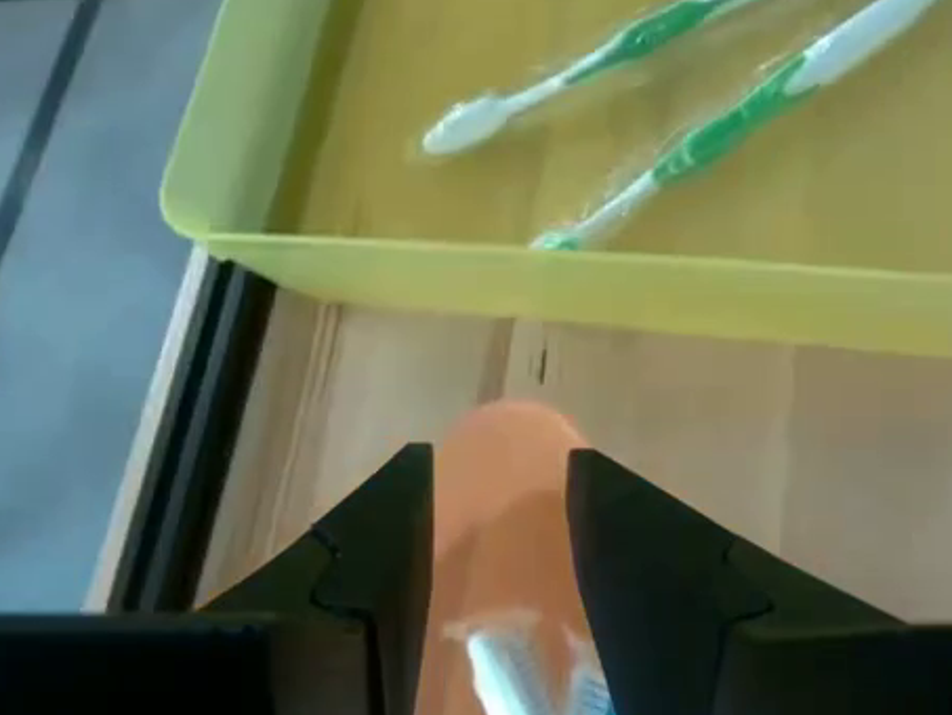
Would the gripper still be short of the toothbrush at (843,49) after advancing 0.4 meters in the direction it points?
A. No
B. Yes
A
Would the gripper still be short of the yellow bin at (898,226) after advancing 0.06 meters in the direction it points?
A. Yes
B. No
A
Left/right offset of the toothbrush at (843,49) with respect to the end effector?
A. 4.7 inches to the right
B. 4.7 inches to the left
A
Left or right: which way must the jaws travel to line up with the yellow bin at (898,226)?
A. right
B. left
A
